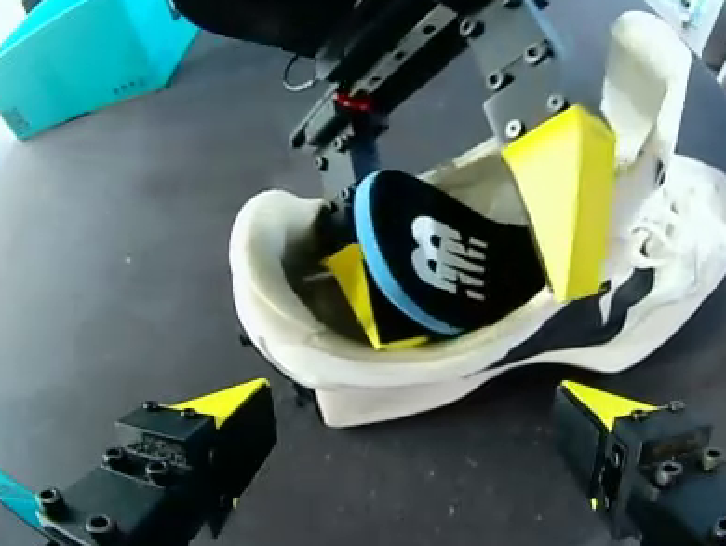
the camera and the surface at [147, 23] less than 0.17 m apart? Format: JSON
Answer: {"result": false}
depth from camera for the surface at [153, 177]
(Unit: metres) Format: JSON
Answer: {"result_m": 0.299}
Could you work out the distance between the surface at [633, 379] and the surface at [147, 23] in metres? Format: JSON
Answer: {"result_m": 0.515}
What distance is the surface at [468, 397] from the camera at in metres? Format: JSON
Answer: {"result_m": 0.195}
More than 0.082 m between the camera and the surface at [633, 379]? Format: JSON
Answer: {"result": true}
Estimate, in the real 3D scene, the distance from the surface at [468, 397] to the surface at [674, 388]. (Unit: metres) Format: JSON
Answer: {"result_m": 0.129}
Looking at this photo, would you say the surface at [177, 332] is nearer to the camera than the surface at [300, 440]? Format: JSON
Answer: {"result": false}
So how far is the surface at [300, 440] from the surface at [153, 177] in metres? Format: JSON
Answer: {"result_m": 0.245}
